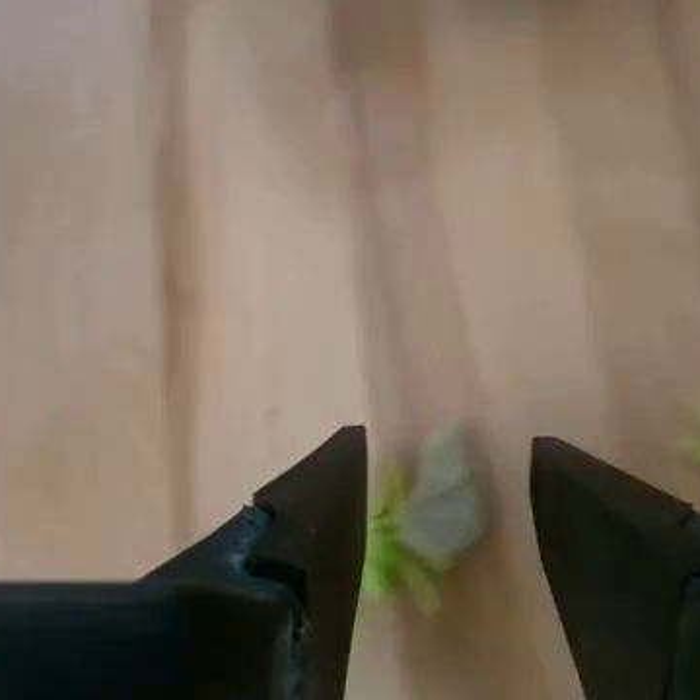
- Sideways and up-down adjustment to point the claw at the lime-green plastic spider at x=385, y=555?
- Left 1.0cm, then down 1.7cm.
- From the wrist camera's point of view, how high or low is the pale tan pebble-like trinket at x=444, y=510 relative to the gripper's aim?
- Down 0.8cm.
